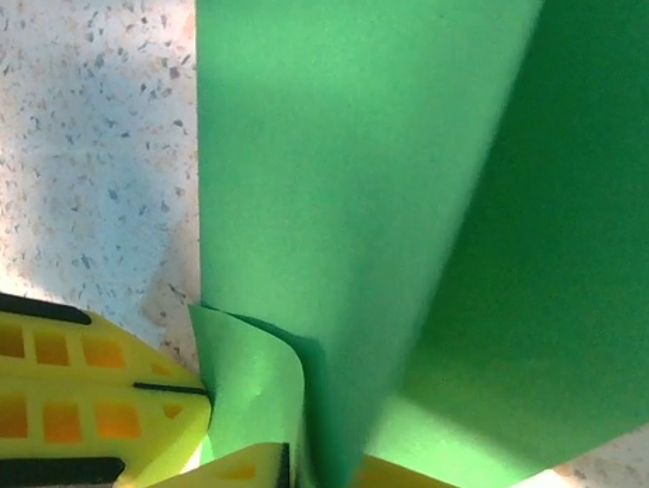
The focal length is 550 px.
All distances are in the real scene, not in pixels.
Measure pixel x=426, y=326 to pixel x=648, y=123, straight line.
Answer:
~0.047 m
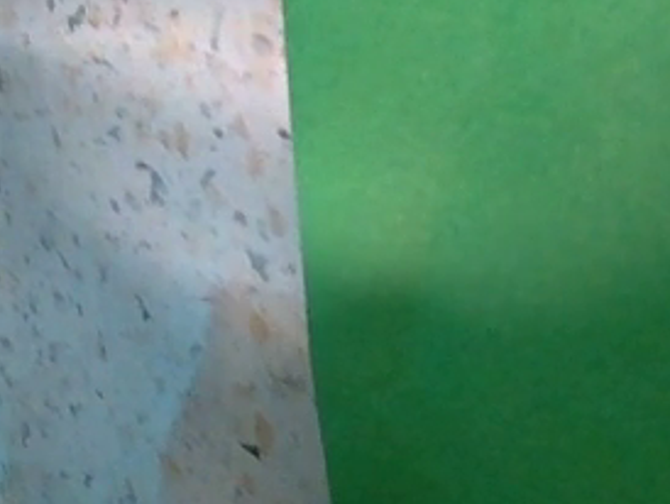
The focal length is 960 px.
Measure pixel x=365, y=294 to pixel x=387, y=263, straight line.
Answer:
~0.004 m
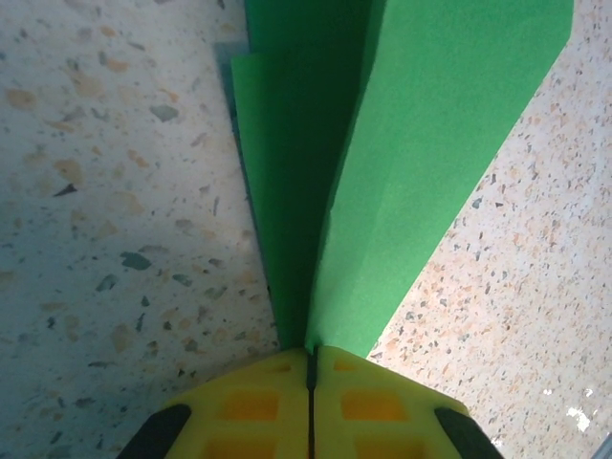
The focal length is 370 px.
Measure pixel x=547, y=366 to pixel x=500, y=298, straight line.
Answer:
~0.070 m
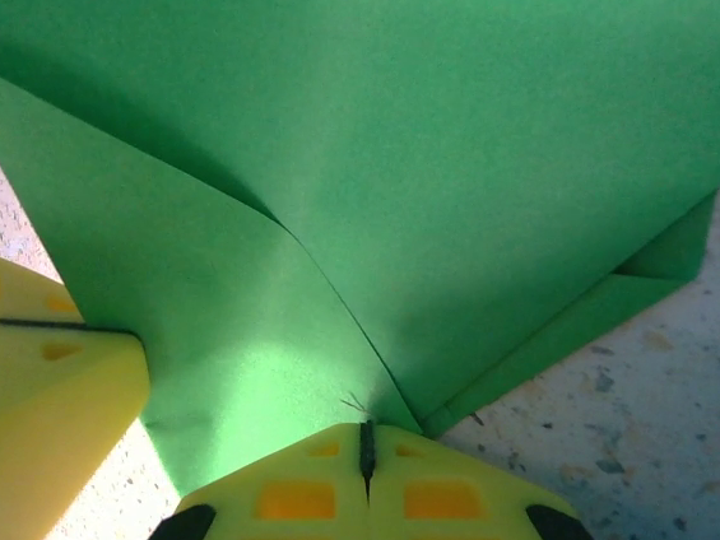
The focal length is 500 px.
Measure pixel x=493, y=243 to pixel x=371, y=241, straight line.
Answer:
~0.020 m
